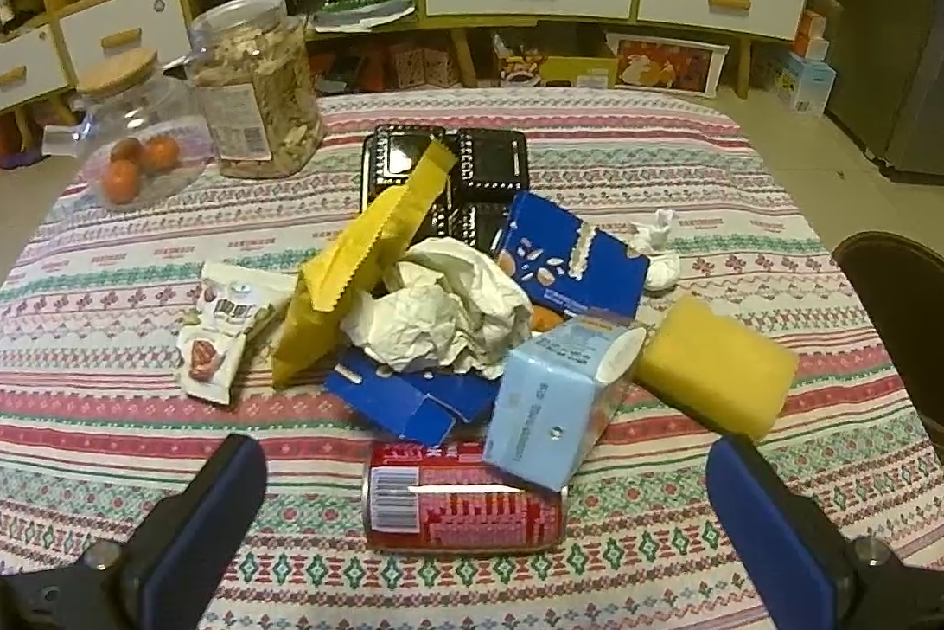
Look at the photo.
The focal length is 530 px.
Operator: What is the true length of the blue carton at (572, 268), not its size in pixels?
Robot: 9.2 cm
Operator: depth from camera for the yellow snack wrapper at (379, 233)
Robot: 23.5 cm
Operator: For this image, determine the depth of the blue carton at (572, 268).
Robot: 30.2 cm
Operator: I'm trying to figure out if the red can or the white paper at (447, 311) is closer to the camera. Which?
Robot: the red can
